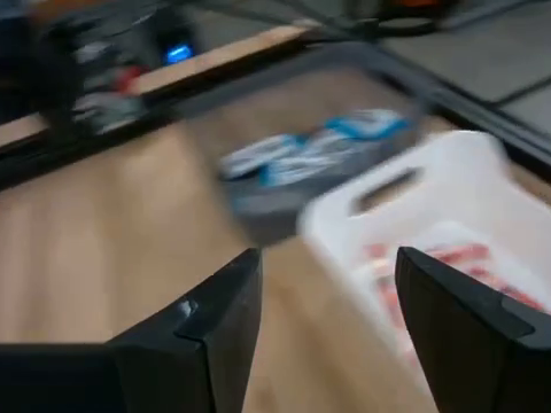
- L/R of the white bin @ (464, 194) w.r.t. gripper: right
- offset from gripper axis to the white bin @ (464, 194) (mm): right: 106; down: 32
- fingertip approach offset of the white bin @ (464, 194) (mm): 159
